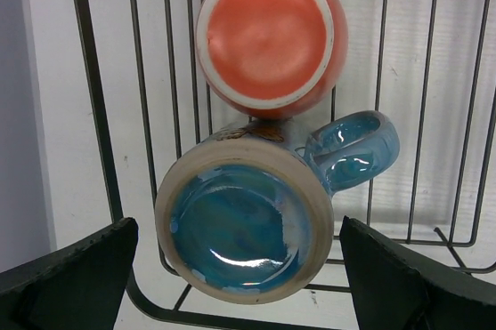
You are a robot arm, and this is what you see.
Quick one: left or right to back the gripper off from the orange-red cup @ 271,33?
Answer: left
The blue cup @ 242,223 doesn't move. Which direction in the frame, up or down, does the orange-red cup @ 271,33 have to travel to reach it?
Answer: down
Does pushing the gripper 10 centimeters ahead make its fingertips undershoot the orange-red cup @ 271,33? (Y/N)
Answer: N
